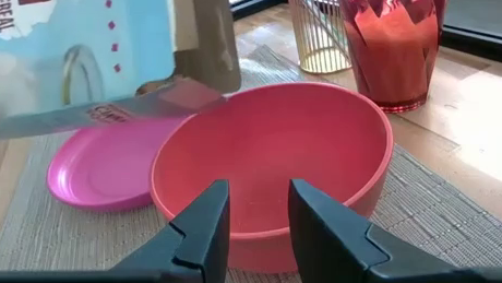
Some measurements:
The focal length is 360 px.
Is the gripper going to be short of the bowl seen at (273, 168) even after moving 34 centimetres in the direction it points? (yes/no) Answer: No
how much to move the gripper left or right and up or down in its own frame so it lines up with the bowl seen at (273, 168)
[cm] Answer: Right 2.1 centimetres, down 6.8 centimetres
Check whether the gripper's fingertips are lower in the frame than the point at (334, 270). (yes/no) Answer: No
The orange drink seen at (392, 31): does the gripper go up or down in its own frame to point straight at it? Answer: Up
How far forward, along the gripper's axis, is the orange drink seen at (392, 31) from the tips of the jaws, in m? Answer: 0.204 metres
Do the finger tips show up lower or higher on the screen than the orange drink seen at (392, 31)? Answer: Lower
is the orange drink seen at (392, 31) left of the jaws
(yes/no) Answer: No
